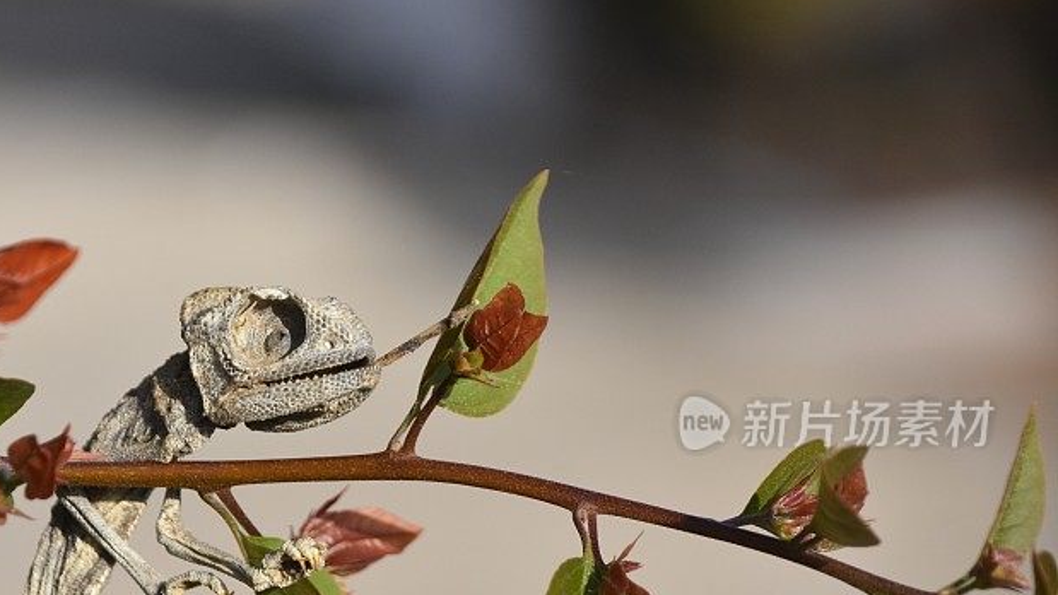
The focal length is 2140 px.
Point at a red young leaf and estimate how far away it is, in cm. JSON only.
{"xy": [358, 534], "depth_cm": 33.1}
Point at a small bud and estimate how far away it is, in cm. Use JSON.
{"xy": [16, 277], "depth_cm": 28.4}
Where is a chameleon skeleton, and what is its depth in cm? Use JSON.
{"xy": [91, 534], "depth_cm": 34.5}
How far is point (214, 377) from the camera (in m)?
0.339
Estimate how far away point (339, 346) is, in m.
0.335
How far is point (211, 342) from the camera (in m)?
0.339
